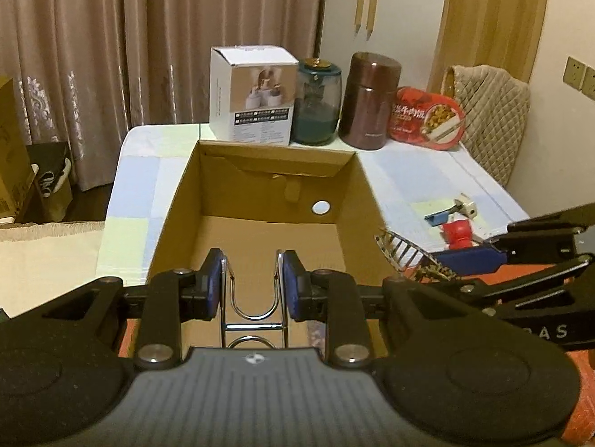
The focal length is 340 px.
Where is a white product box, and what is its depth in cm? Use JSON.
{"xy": [252, 79], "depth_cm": 56.7}
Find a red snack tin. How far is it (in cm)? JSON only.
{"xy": [429, 119], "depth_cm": 70.5}
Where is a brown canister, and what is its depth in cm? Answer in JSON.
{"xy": [371, 85], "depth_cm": 63.2}
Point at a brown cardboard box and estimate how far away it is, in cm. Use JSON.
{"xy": [244, 200], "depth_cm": 47.8}
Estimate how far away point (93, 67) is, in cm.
136.1
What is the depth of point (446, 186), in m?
0.60
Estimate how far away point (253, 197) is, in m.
0.47
